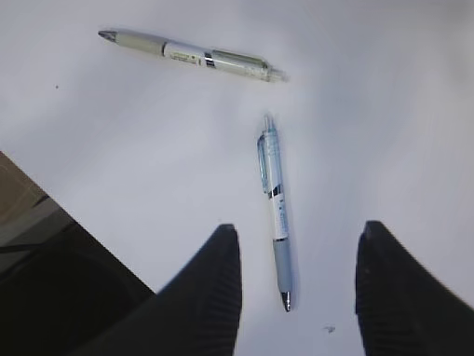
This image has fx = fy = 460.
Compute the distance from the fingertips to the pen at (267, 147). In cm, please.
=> 23.2 cm
